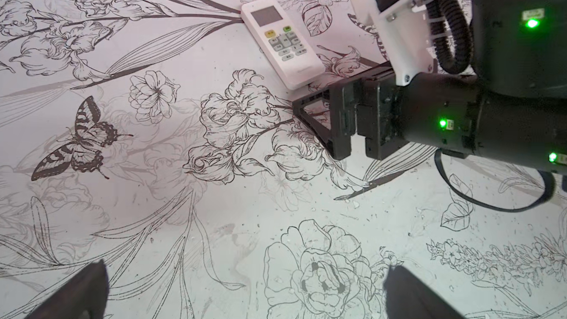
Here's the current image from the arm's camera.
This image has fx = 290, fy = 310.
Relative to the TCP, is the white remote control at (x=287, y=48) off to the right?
yes
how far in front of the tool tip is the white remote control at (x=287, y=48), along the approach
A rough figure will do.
about 12in
